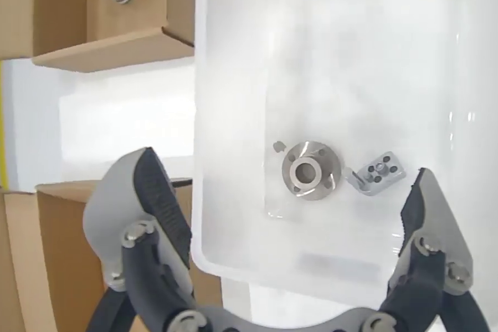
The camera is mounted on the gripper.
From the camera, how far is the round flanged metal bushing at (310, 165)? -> 23.8cm
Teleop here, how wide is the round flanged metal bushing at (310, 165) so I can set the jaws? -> 5.3cm
